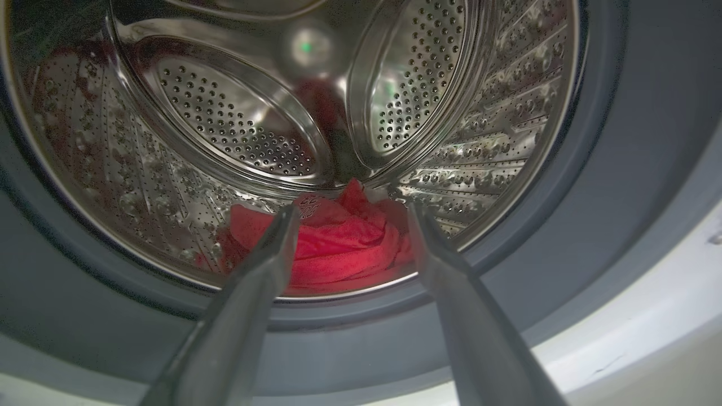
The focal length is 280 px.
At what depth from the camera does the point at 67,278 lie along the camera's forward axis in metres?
0.142

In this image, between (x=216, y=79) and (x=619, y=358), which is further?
(x=216, y=79)

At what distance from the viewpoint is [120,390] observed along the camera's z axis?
148 millimetres

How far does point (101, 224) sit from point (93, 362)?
0.085 m

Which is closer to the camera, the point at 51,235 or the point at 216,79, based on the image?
the point at 51,235

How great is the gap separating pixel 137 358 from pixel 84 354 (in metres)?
0.028

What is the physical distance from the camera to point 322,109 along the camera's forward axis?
0.452m

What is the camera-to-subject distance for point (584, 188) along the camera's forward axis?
0.151m

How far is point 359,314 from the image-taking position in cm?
24.6

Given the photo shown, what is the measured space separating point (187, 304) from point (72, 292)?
78 mm

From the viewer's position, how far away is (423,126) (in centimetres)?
50.3

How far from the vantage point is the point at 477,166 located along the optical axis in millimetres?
401

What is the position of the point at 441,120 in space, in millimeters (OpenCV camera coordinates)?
(145, -132, 485)

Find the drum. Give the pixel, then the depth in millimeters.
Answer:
(225, 129), 466 millimeters

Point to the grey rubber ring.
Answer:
(349, 338)

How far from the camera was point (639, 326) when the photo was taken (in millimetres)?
182

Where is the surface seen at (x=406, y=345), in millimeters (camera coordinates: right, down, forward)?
(37, 114, 210)

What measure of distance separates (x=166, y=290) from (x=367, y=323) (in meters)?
0.159

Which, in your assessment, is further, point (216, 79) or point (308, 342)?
point (216, 79)
